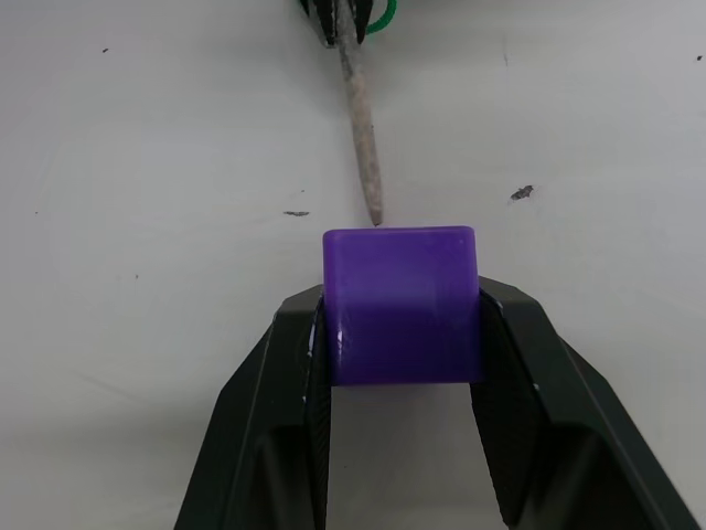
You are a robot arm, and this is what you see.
Answer this for the image: the surface at (258, 364) closer to the camera than the surface at (342, 204)? yep
Guess how far the surface at (438, 250) is from the lens. around 8 centimeters
Looking at this photo, is the surface at (521, 56) farther from the camera than the surface at (429, 363)? yep
Estimate the camera's range to the surface at (562, 368). around 6 centimeters
distance from camera to the surface at (585, 295)? around 11 centimeters
Between the surface at (562, 368) and the surface at (521, 56), what's the distance? around 10 centimeters
